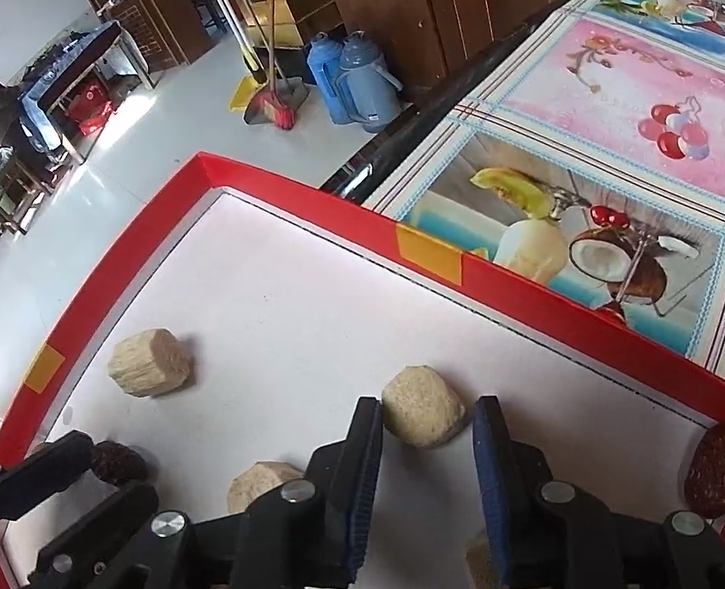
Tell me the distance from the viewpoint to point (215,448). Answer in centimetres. 14.4 centimetres
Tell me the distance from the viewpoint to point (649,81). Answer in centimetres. 18.7 centimetres
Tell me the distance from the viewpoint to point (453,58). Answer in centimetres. 125.5 centimetres
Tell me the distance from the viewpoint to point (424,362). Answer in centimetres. 13.8 centimetres
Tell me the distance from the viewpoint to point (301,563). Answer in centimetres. 6.7 centimetres
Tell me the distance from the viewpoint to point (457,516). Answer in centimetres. 11.1 centimetres
